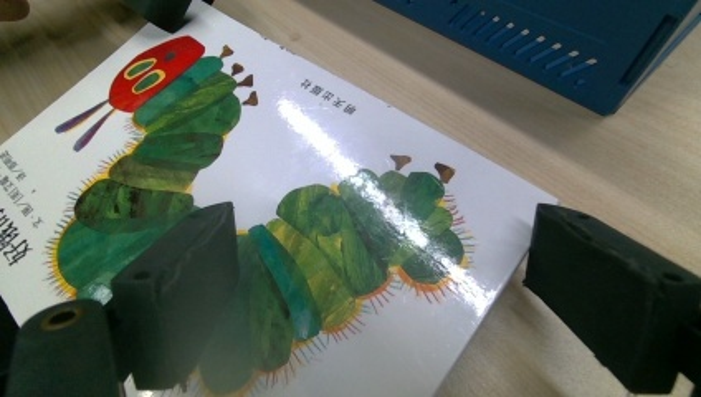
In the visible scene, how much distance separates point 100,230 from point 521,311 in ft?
0.435

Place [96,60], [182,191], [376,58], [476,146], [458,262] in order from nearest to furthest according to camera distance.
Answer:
[458,262] < [182,191] < [476,146] < [376,58] < [96,60]

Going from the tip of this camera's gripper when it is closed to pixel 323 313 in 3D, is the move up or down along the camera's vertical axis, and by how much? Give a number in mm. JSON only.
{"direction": "down", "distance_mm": 22}

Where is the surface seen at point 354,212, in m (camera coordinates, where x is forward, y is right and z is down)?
(0.101, 0.001, 0.004)

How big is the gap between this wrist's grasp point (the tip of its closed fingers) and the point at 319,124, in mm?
37

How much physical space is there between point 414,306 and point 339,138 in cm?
5.6

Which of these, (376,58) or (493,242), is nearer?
(493,242)

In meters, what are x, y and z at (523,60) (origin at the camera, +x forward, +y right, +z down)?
(0.142, 0.069, -0.055)

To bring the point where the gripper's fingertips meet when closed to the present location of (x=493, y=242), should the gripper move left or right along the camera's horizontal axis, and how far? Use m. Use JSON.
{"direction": "right", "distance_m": 0.028}

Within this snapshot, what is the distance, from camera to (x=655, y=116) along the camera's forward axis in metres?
0.131

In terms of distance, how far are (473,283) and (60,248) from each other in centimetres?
12.6

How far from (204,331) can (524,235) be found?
0.080 metres

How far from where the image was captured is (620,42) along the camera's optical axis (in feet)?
0.367

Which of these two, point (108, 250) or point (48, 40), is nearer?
point (108, 250)

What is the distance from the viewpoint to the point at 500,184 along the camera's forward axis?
0.325ft

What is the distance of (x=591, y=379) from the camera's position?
0.313 ft

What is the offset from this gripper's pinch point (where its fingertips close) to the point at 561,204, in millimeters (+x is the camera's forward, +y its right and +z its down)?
(8, 62, -4)

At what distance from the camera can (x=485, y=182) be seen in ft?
0.328

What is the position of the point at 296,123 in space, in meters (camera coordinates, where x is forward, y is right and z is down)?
(0.122, -0.018, -0.025)

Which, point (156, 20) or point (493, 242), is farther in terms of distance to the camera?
point (156, 20)

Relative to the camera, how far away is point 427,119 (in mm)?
145

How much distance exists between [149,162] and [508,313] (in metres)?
0.128

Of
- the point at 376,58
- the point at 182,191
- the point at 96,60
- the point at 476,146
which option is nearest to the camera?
the point at 182,191

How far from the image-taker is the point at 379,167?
4.18 inches

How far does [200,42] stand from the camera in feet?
0.527

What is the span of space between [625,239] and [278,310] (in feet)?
0.254

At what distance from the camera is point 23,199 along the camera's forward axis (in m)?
0.131
